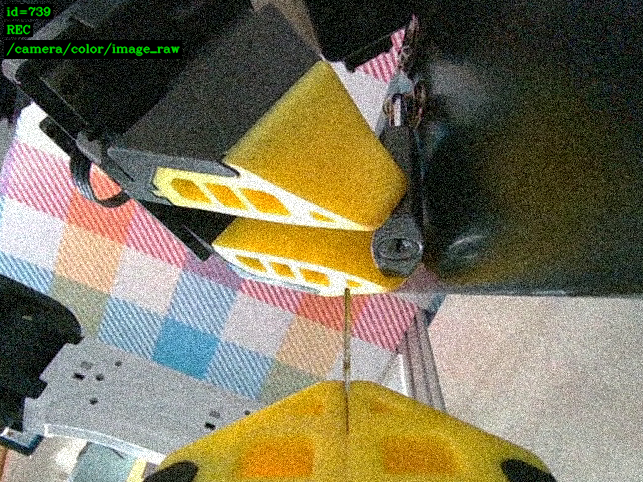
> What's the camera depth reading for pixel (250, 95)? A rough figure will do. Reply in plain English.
In camera coordinates, pixel (250, 95) has a depth of 11 centimeters.
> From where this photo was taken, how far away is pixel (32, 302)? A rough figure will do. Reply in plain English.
The camera sees pixel (32, 302) at a depth of 40 centimeters.
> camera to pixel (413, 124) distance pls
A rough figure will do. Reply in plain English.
From where the picture was taken, pixel (413, 124) is about 14 centimeters away.
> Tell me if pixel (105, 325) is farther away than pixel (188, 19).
yes
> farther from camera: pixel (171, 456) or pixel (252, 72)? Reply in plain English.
Ranking pixel (171, 456) and pixel (252, 72) by depth, the farther comes out as pixel (252, 72).
